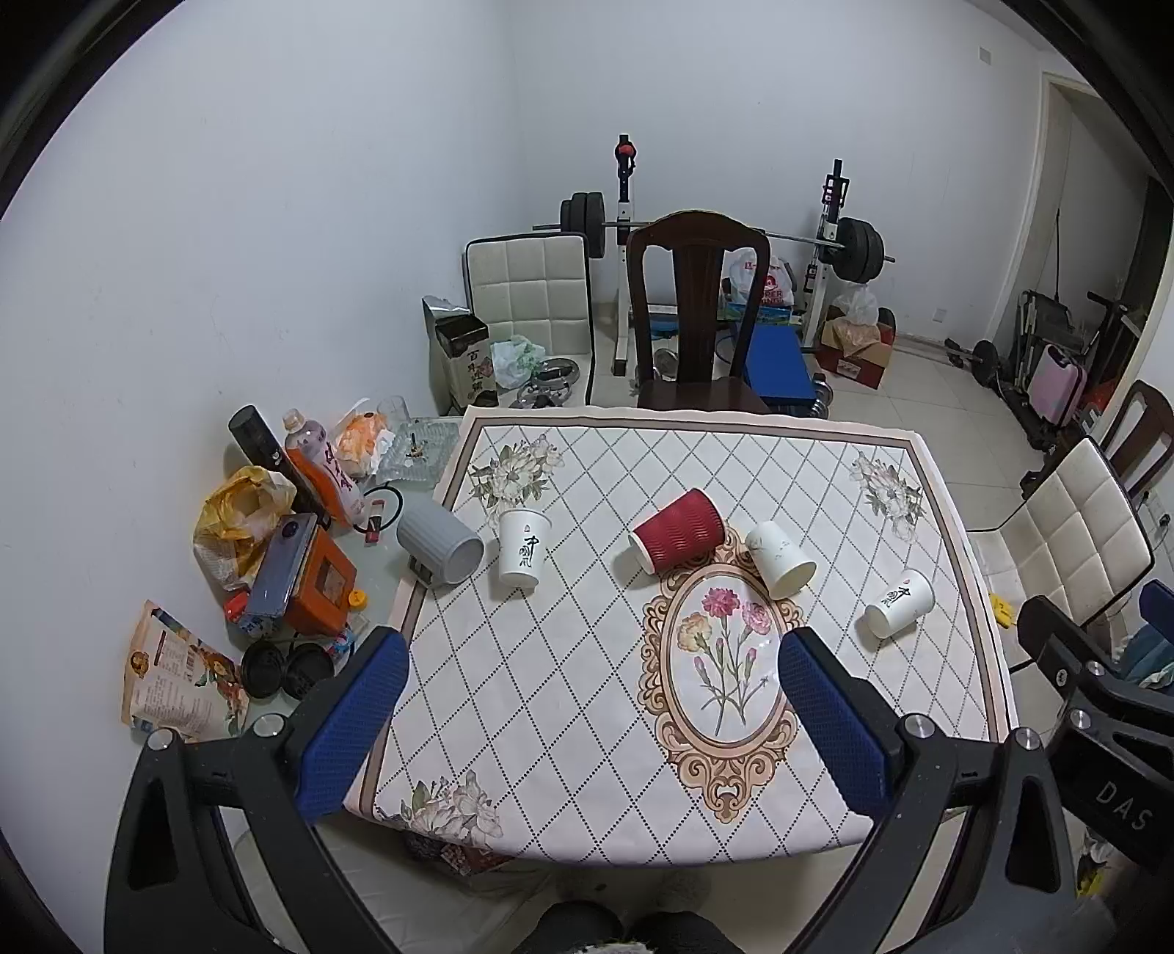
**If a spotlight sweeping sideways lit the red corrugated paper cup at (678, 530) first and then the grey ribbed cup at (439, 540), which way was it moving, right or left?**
Left.

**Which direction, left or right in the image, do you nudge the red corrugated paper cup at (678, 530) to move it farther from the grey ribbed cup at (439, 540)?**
Right.

